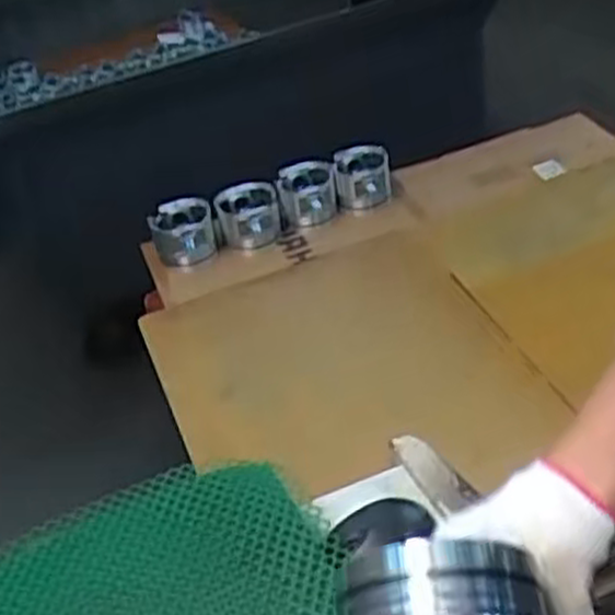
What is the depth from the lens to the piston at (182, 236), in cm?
160.6
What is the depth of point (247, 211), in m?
1.607
